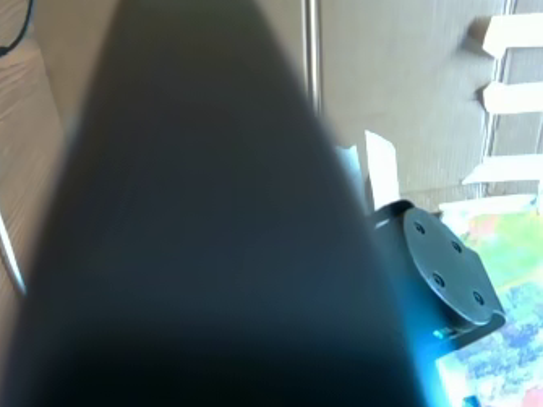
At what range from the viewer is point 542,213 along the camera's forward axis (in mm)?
1128

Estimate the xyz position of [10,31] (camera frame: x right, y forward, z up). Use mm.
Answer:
(-360, 690, 240)

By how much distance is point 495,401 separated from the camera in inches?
55.12

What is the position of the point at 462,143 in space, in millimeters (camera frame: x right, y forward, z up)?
(339, 1029, 107)

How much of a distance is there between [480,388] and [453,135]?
0.696 metres

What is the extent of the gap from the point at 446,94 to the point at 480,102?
2.54 inches

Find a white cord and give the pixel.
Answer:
(0,235)

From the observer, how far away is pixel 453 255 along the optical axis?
10.08 inches

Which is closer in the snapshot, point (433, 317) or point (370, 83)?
point (433, 317)

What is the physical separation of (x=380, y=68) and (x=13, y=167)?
2.032 ft

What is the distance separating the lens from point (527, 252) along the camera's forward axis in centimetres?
117.0

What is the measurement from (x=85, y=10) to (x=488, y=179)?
0.790 metres

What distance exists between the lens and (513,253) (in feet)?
3.832

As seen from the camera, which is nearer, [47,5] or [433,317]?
[433,317]

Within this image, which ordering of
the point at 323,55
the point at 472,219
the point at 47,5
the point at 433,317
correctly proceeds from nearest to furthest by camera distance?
the point at 433,317 → the point at 47,5 → the point at 323,55 → the point at 472,219

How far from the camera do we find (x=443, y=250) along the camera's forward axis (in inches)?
9.82

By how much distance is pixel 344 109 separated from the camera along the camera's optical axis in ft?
3.181

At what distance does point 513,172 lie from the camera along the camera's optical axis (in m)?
1.073
